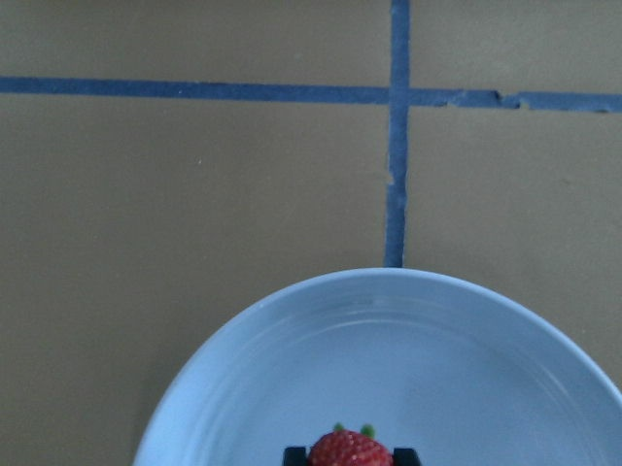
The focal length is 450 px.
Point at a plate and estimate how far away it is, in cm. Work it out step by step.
Pixel: (461, 378)
Endpoints: (185, 366), (597, 366)
Size in pixels = 597 - 185 = 412 px
Real size ~ 17.8 cm
Depth = focal length * real size / size in pixels = 450 * 17.8 / 412 = 19.4 cm
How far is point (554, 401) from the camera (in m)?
0.202
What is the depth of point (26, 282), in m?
0.236
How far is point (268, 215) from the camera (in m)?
0.235
